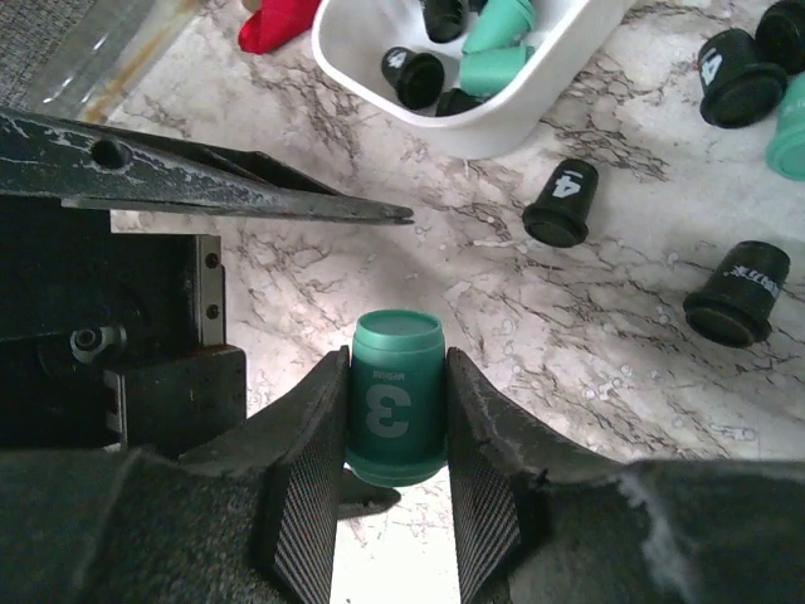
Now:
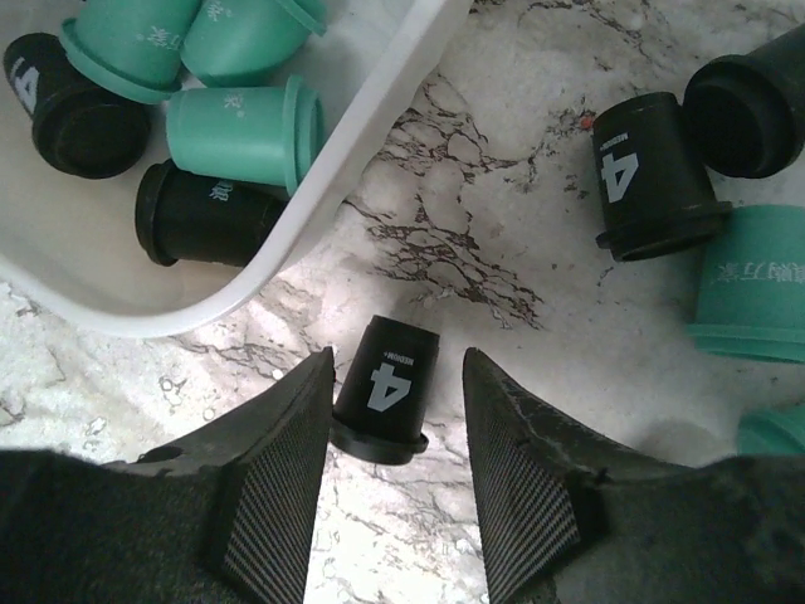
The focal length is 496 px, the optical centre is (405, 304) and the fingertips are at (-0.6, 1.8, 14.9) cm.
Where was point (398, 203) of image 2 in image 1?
[575, 119]
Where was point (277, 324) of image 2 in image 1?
[494, 190]
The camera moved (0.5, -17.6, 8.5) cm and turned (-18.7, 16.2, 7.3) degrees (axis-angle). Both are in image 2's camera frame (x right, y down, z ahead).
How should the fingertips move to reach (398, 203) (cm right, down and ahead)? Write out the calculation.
Same point in image 1: (575, 119)
Lens distortion: small
Without the rotation = (575, 119) rotated by (18.7, -16.2, -7.3) degrees = (407, -98)
Parallax in y = -98 - 203 = -301 px
Pixels from centre = -98 - 304 = -402 px
Depth = (focal length * move down - pixels from centre * move ahead) / parallax = (496 * (-17.6) - (-402) * 8.5) / (-301) = (-8729.6 - (-3417)) / (-301) = -5312.6 / (-301) = 17.6 cm
Right of the camera = (x - centre x) * depth / focal length = (398 - 405) * 17.6 / 496 = -0.2 cm
Down from the camera = (y - centre y) * depth / focal length = (203 - 304) * 17.6 / 496 = -3.6 cm
Offset = (right, down, depth) - fingertips = (-0.2, -3.6, 17.6) - (-0.6, 1.8, 14.9) = (0.4, -5.4, 2.7) cm
Between the fingers? no
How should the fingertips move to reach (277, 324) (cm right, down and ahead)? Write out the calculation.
Same point in image 1: (494, 190)
Lens distortion: small
Without the rotation = (494, 190) rotated by (18.7, -16.2, -7.3) degrees = (325, -4)
Parallax in y = -4 - 324 = -328 px
Pixels from centre = -4 - 304 = -308 px
Depth = (focal length * move down - pixels from centre * move ahead) / parallax = (496 * (-17.6) - (-308) * 8.5) / (-328) = (-8729.6 - (-2618)) / (-328) = -6111.6 / (-328) = 18.6 cm
Right of the camera = (x - centre x) * depth / focal length = (277 - 405) * 18.6 / 496 = -4.8 cm
Down from the camera = (y - centre y) * depth / focal length = (324 - 304) * 18.6 / 496 = 0.8 cm
Offset = (right, down, depth) - fingertips = (-4.8, 0.8, 18.6) - (-0.6, 1.8, 14.9) = (-4.2, -1.0, 3.7) cm
Between the fingers? no
